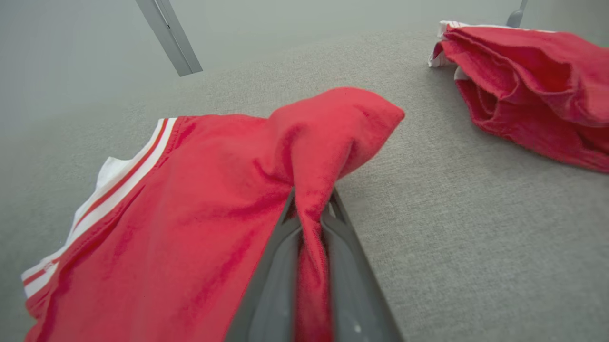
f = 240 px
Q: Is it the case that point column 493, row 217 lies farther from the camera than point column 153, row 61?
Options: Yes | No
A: No
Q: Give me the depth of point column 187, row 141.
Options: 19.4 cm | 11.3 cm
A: 19.4 cm
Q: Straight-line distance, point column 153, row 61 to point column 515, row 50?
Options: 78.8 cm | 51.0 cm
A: 78.8 cm
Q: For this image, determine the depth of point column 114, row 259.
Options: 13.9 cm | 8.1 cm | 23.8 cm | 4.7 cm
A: 13.9 cm
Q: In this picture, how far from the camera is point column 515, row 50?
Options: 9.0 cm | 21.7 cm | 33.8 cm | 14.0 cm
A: 14.0 cm
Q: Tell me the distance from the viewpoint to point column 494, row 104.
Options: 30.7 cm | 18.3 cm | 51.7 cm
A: 18.3 cm
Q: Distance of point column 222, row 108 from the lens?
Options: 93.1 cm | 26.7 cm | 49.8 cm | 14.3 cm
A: 26.7 cm
